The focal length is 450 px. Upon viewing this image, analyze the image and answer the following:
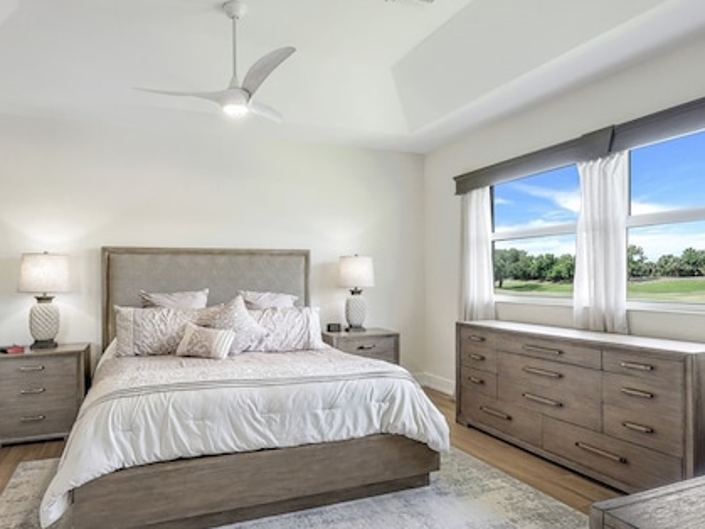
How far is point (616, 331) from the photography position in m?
3.33

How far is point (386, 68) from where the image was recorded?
413cm

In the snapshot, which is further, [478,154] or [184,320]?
[478,154]

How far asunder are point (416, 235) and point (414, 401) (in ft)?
9.51

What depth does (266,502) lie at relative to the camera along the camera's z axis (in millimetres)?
2240

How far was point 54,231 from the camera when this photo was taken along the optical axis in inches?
140

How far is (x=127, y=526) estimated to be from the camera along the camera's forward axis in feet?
6.28

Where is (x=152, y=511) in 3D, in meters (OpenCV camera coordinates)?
(-0.96, 1.18, 1.96)

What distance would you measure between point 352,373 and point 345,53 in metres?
2.65

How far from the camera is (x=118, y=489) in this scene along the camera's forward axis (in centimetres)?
190

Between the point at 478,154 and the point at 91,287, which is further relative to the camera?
the point at 478,154

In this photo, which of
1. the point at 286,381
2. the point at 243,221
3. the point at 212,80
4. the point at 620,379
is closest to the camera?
the point at 286,381

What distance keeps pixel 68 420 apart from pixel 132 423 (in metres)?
1.68

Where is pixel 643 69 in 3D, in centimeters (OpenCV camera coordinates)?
(186, -126, 327)

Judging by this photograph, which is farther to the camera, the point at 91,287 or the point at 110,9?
the point at 91,287

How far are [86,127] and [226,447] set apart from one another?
10.4 ft

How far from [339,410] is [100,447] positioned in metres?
1.22

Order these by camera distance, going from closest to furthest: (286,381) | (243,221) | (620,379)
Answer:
(286,381) < (620,379) < (243,221)

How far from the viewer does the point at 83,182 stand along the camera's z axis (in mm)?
3669

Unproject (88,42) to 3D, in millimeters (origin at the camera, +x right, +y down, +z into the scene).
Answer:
(-1932, -1611, 3052)

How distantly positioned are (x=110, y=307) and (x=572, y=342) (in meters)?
3.58

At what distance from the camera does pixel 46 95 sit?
3129mm

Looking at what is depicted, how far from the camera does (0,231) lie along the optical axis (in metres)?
3.36
